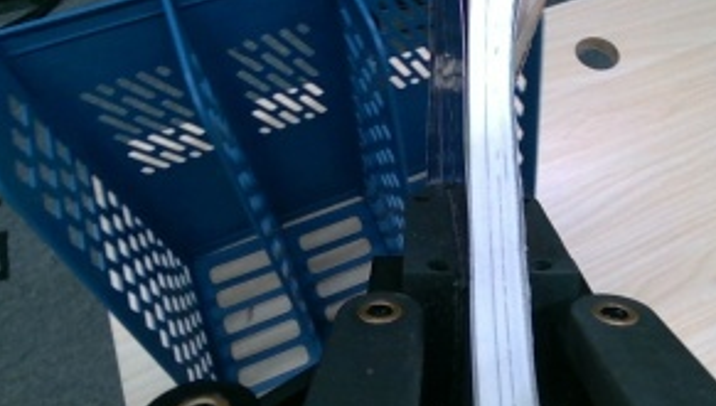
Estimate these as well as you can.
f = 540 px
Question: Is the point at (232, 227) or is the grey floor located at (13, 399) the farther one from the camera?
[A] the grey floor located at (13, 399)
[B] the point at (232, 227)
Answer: A

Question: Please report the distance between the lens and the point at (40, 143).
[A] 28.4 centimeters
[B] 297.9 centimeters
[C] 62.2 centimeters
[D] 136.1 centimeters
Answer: A

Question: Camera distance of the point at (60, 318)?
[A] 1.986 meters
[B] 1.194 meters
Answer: B

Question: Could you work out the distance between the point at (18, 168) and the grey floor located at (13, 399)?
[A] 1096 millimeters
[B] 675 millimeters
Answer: A

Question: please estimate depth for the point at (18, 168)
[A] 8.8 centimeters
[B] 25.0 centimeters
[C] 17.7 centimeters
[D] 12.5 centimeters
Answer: B

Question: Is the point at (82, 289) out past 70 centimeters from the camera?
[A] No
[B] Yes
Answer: B

